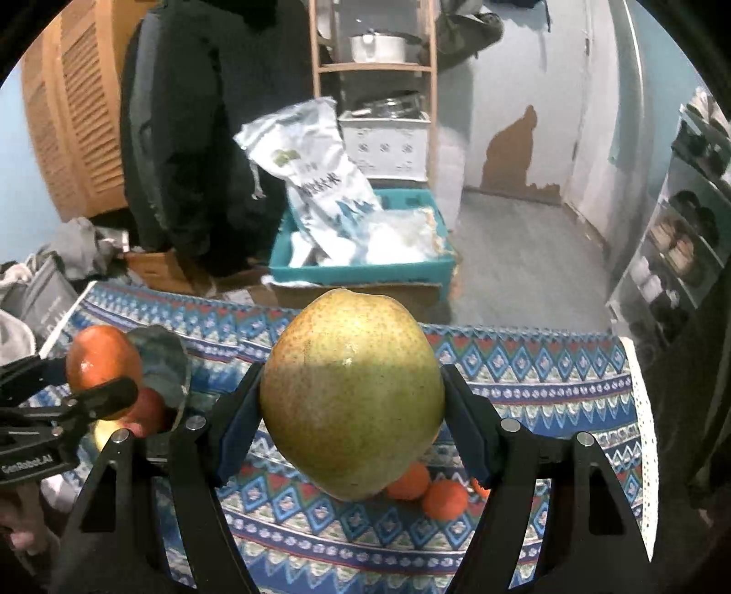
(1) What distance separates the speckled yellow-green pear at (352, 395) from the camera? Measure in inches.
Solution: 3.3 in.
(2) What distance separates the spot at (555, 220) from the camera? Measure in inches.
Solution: 49.6 in.
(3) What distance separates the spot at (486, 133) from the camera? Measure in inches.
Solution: 47.7 in.
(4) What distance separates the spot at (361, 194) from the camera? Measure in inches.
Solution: 24.3 in.
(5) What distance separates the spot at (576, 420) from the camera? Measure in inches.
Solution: 10.1 in.
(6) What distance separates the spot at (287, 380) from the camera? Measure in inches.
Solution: 3.6 in.
